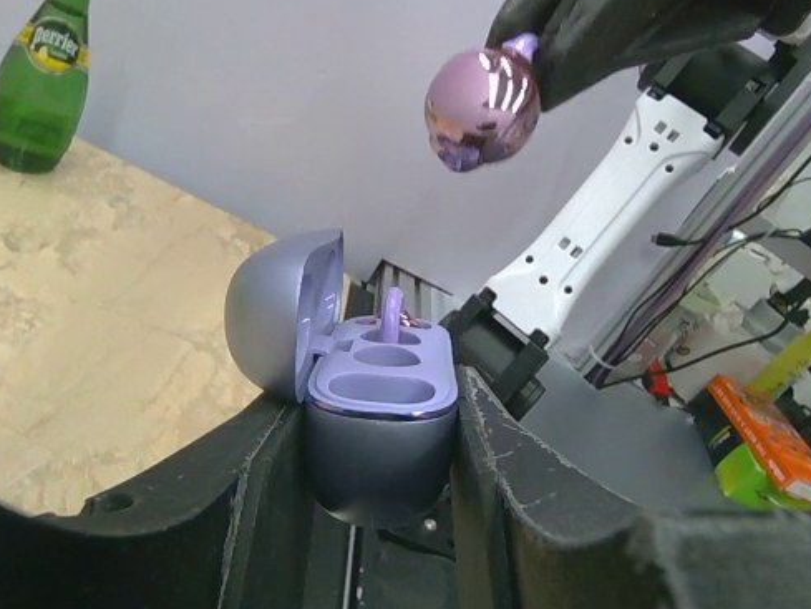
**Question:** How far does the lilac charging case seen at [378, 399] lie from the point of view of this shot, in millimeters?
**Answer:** 114

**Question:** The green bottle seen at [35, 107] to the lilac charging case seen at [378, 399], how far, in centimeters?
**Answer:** 54.5

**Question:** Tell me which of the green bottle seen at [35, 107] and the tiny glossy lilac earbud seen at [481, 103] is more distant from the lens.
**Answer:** green bottle

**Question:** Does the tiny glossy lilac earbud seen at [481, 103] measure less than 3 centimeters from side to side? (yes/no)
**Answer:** yes

